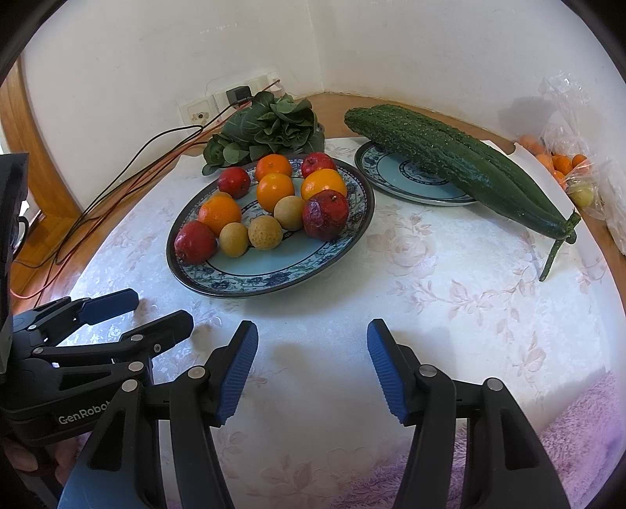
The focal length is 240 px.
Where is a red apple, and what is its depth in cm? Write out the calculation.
Pixel: (327, 209)
Edges: (317, 238), (333, 190)
Size in pixels = √((333 - 317)² + (238 - 190)²) = 51 px
Actual size ≈ 3.3 cm
Depth = focal length × actual size / size in pixels = 240 × 3.3 / 51 = 15.5 cm
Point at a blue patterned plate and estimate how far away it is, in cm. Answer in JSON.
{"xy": [387, 170], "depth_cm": 22.3}
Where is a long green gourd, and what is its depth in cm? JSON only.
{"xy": [492, 179], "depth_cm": 13.2}
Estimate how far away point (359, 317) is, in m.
0.133
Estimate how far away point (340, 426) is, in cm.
9.5
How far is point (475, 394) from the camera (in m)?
0.061
